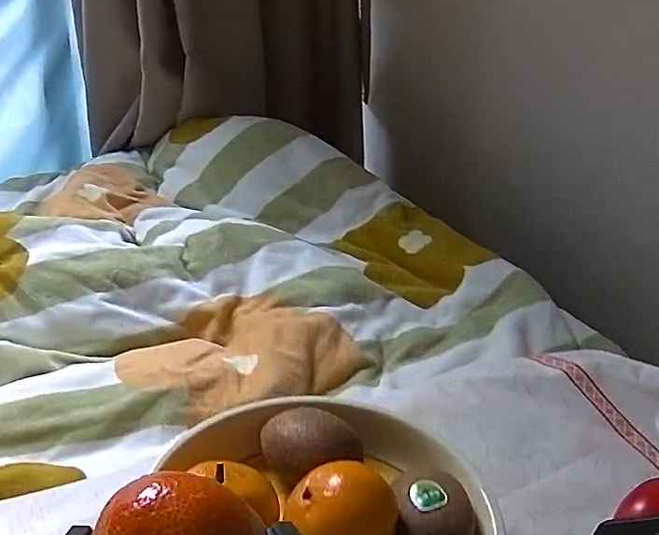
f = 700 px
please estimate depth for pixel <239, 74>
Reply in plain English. Depth: 1347mm.
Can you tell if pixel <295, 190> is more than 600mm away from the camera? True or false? true
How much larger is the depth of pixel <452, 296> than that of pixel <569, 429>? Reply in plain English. About 462mm further away.
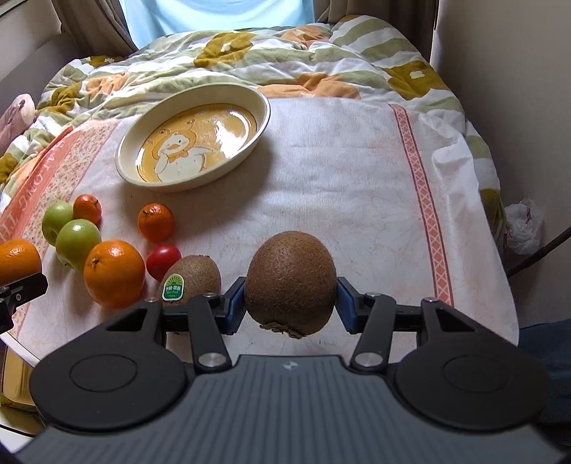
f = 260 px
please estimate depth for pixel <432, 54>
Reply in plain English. Depth: 1024mm.
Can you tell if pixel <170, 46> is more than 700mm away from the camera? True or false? true
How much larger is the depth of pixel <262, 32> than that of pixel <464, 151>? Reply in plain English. About 766mm further away.
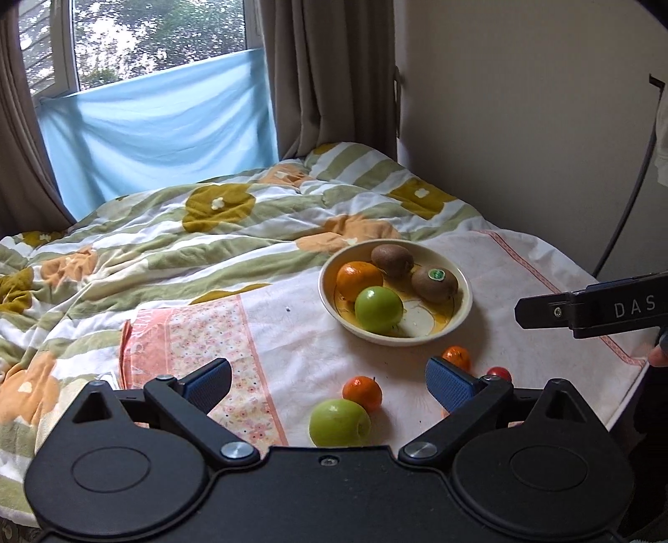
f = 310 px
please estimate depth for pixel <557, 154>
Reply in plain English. Depth: 710mm.
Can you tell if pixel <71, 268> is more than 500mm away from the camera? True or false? true
